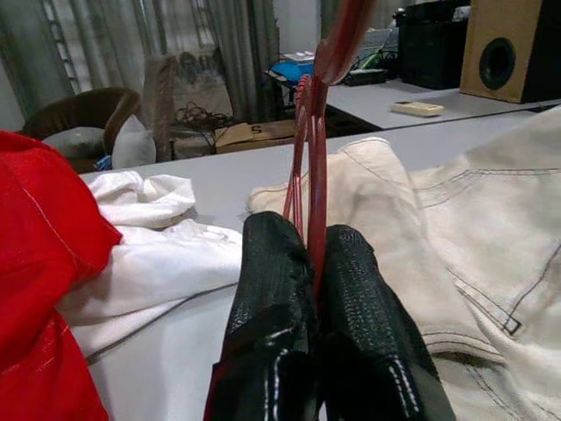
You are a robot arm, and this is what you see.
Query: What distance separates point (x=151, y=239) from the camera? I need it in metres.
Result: Roughly 0.304m from the viewpoint.
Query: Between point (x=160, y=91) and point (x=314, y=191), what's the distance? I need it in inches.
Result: About 53.5in, straight-line.
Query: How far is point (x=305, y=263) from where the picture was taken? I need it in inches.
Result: Close to 2.8in.
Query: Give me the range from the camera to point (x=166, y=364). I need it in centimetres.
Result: 24.0cm, roughly.
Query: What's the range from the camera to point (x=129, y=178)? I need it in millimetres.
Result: 387mm or so.
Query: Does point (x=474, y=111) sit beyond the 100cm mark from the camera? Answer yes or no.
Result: No
